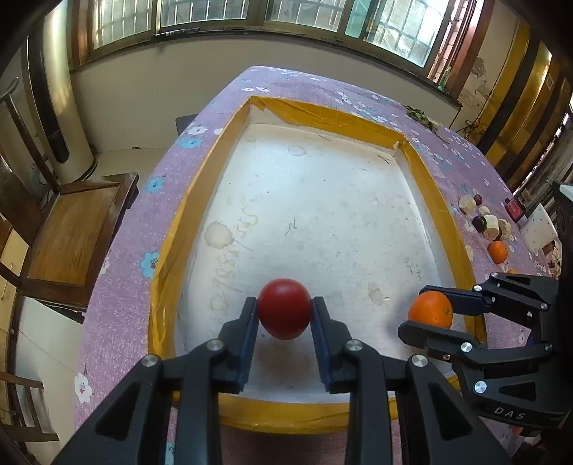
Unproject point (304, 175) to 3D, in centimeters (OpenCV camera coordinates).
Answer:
(2.2, -7.2, 21.7)

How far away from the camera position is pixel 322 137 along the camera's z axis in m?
0.27

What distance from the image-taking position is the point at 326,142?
0.27 metres

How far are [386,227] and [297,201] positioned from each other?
92mm

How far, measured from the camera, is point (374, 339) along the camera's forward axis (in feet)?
0.45

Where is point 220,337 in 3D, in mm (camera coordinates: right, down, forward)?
(-26, 38, 84)

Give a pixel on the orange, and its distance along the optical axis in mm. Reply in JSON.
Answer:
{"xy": [430, 308], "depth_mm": 114}

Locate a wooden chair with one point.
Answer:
(72,229)

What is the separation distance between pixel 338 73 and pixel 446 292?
1.27 metres

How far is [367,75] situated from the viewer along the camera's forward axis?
0.89 m

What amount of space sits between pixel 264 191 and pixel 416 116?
22.47 inches

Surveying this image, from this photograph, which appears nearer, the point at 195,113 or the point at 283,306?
the point at 283,306

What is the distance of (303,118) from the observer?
0.853 feet

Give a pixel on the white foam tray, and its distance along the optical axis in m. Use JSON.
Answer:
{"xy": [304, 200], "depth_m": 0.197}

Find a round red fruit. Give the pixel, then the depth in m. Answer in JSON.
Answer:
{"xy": [285, 308], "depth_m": 0.103}

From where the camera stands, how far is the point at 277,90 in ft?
1.17

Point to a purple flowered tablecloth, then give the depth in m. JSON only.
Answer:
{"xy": [118, 286], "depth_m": 0.123}

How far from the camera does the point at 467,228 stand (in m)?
0.22

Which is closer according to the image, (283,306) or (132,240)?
(283,306)

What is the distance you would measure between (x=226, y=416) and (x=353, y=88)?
69.6 cm

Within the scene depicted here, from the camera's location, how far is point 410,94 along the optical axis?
928 millimetres

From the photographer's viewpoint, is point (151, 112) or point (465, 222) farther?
point (151, 112)
